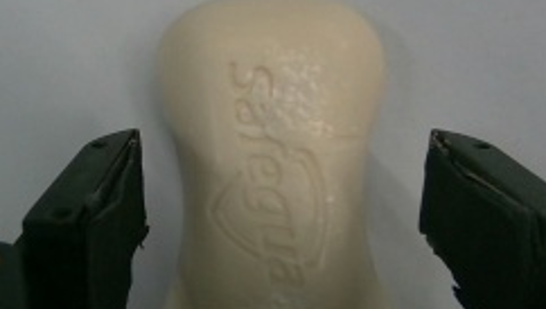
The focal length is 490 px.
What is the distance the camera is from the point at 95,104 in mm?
125

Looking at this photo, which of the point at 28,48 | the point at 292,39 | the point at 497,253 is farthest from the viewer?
the point at 28,48

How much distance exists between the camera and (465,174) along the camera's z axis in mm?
85

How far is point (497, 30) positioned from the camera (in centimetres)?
13.2

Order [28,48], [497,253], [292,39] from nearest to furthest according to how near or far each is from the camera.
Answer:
[497,253] < [292,39] < [28,48]

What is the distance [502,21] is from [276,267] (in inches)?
3.59

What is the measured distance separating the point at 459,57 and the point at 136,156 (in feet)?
0.291

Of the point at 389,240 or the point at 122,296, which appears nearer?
the point at 122,296

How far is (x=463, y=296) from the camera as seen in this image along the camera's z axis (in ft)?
0.284

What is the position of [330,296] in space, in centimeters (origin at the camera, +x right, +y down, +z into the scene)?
(1.1, 2.7, 9.5)

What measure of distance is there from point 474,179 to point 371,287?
0.103 ft

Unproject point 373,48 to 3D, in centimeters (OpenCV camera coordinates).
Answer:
(2.2, -2.3, 10.7)

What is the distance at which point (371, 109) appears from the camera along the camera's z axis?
0.104 meters

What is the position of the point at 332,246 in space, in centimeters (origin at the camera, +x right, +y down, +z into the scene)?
(1.1, 1.8, 9.6)

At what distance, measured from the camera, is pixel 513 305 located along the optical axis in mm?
73

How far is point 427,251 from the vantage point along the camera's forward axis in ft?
0.424

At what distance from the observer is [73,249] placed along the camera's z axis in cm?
6.5

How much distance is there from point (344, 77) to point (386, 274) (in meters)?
0.056

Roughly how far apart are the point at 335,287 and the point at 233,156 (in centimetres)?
3.2

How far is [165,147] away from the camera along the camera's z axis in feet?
0.415

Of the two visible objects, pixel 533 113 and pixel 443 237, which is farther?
pixel 533 113

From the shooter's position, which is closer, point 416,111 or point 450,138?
point 450,138
